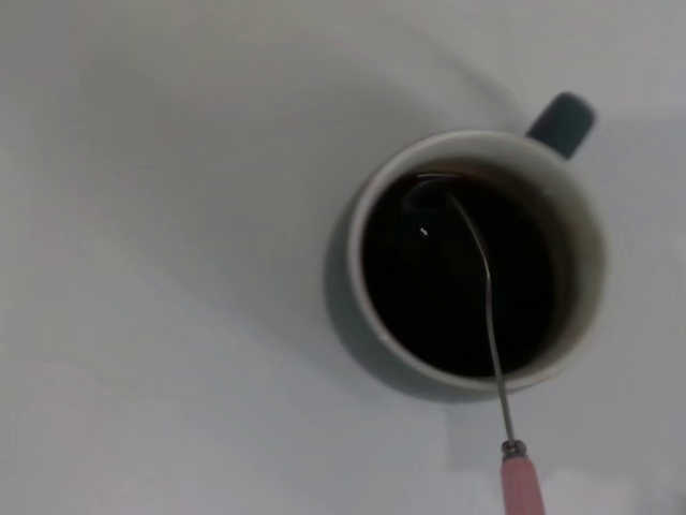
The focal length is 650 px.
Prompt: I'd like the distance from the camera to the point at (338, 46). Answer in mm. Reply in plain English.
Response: The distance from the camera to the point at (338, 46) comes out to 290 millimetres.

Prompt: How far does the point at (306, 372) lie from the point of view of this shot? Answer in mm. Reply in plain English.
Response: The image puts the point at (306, 372) at a depth of 266 millimetres.

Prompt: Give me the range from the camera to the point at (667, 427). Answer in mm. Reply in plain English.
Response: The point at (667, 427) sits 271 millimetres from the camera.

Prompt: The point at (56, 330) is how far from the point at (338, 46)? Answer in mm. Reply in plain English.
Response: In the real scene, the point at (338, 46) and the point at (56, 330) are separated by 169 millimetres, point to point.

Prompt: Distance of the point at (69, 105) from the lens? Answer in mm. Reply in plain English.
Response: The estimated depth of the point at (69, 105) from the camera is 278 millimetres.

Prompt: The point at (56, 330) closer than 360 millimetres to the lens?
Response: Yep.

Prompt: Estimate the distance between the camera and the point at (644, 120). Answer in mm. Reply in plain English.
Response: The distance from the camera to the point at (644, 120) is 293 millimetres.

